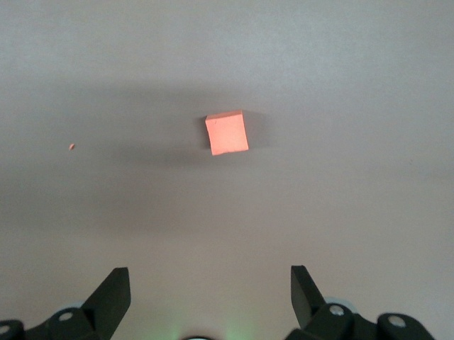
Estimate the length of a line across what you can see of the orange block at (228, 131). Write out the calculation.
Actual size ≈ 6.0 cm
Endpoints: (209, 135), (245, 129)
Size in pixels = √((245 - 209)² + (135 - 129)²) = 36 px
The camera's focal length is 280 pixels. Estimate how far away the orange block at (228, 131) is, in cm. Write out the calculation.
Distance from the camera = focal length × actual size / size in pixels = 280 × 6.0 / 36 = 46.7 cm
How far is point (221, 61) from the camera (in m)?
0.462
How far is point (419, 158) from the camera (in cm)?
50.9
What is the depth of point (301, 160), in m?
0.517
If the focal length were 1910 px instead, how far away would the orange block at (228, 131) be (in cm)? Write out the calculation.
Distance from the camera = focal length × actual size / size in pixels = 1910 × 6.0 / 36 = 318.3 cm
